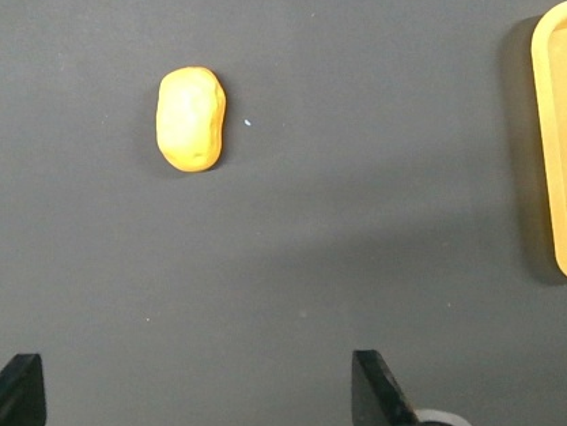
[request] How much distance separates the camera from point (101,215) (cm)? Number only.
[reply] 50.9
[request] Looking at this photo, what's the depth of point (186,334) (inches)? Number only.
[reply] 21.5
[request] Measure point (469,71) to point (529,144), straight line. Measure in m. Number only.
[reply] 0.093
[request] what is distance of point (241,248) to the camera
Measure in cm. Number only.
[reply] 52.8
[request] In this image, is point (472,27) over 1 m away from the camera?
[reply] no
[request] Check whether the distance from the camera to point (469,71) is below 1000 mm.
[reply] yes
